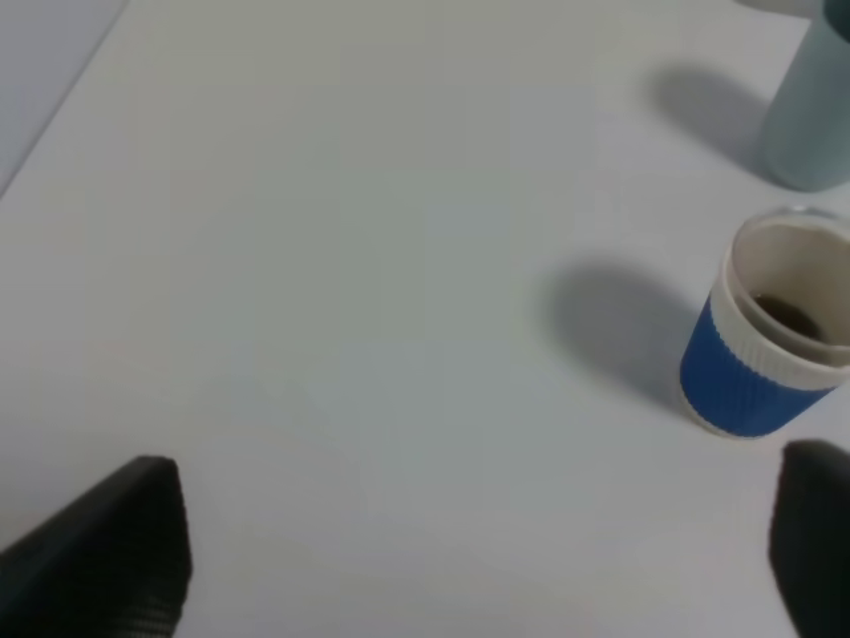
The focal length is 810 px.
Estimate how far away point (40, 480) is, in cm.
33.2
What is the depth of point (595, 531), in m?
0.331
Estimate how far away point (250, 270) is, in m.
0.412
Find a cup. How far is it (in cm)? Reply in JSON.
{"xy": [768, 348], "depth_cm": 29.6}
